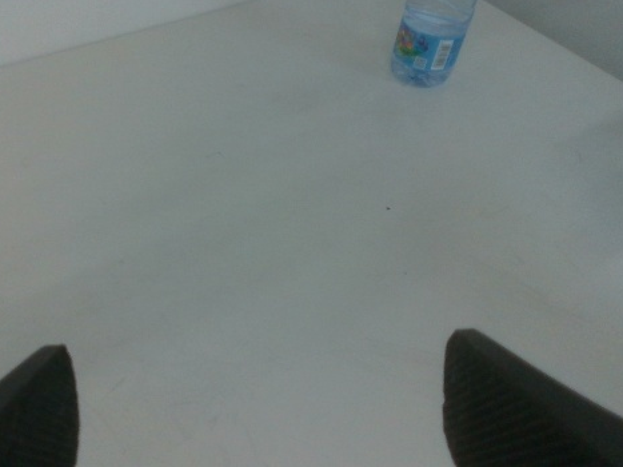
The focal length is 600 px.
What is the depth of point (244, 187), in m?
0.542
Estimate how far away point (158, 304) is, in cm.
44.5
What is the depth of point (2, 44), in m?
0.590
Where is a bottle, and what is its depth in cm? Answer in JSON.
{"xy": [434, 35], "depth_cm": 56.8}
